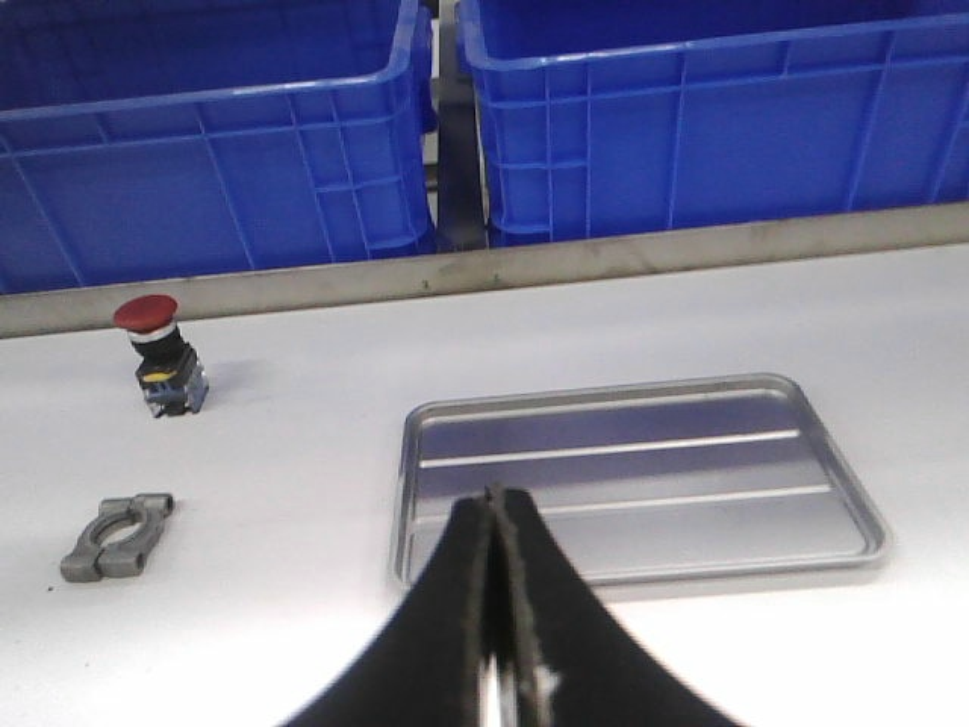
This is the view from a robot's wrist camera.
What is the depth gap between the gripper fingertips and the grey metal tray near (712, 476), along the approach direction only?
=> 253 mm from the fingertips.
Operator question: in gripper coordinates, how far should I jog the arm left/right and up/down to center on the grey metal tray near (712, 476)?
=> Move the gripper 119 mm right and 134 mm down.
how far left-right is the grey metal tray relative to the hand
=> That's 119 mm right.
